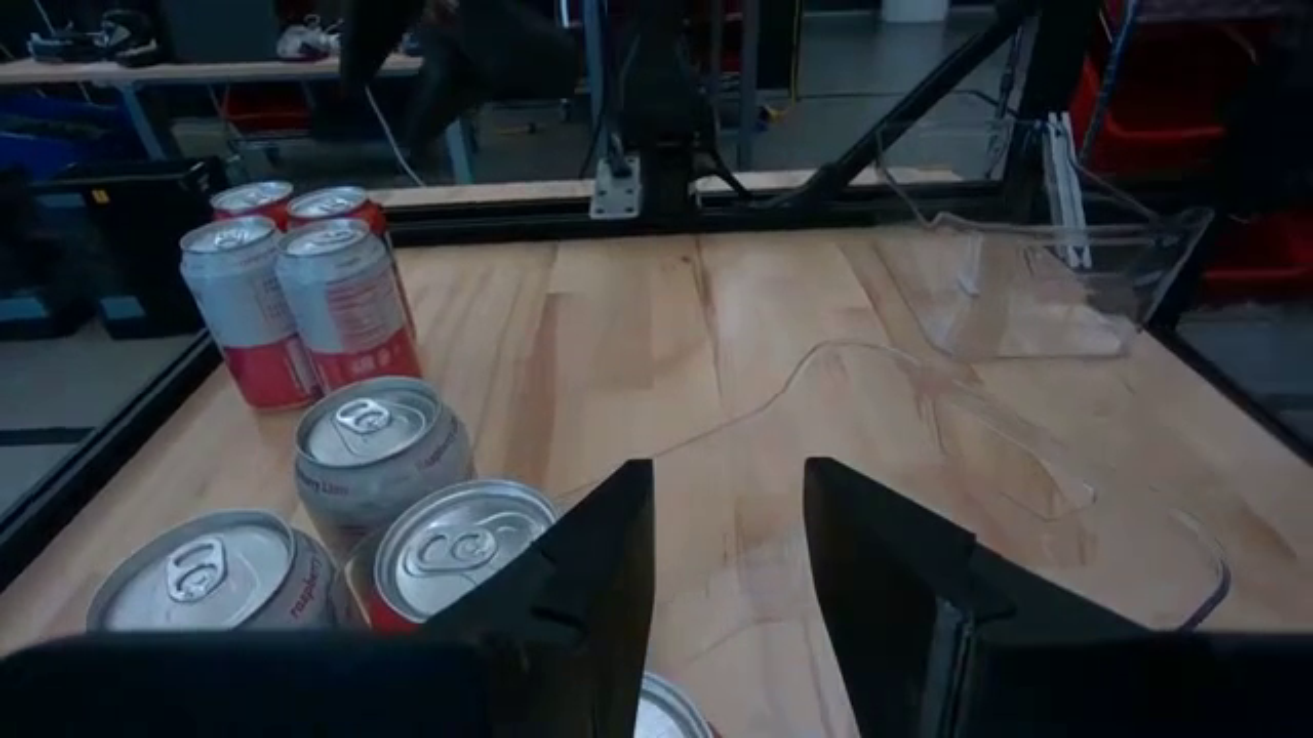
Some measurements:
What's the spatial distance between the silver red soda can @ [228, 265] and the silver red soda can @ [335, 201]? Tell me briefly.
Close to 8.9 cm.
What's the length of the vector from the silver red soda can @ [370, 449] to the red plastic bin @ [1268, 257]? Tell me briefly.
~221.6 cm
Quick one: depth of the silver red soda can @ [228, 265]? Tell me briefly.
Approximately 39.9 cm.
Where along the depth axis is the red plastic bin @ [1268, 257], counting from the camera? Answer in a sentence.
The depth is 167.7 cm.
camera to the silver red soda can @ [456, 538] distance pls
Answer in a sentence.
The silver red soda can @ [456, 538] sits about 20.1 cm away.
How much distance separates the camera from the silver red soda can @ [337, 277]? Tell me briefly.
Looks like 39.1 cm.
